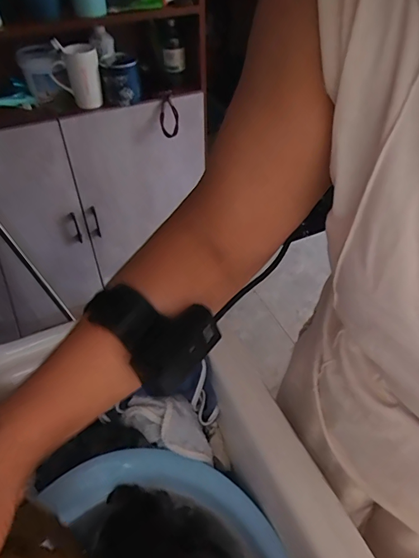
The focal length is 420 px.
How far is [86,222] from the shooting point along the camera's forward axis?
1.382 meters

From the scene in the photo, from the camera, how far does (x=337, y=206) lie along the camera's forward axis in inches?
11.11

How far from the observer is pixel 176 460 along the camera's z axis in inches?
21.71

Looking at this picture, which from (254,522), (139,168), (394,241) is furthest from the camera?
(139,168)

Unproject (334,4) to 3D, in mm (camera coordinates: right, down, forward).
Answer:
(63, -138, 211)

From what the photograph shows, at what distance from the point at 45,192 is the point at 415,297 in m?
1.321

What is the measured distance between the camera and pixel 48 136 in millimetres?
1243

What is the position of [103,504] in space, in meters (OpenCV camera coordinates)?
(-0.138, 0.294, 0.547)

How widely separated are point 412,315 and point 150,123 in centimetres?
114.2

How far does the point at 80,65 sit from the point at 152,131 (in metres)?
0.257

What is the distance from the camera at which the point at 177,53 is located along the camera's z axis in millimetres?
1237

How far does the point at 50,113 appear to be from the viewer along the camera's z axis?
123.8 cm

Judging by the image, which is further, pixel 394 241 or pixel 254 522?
pixel 254 522

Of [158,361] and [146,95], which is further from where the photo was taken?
[146,95]

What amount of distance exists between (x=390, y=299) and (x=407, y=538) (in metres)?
0.335

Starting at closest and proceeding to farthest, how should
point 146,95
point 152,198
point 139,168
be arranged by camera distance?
1. point 146,95
2. point 139,168
3. point 152,198

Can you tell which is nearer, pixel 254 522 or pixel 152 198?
pixel 254 522

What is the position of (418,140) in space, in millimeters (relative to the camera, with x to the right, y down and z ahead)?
(109, -73, 219)

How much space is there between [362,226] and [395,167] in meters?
0.044

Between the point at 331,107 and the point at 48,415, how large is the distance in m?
0.261

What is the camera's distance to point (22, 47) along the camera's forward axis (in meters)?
1.156

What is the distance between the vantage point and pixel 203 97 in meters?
1.292

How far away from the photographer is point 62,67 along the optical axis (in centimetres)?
116.2
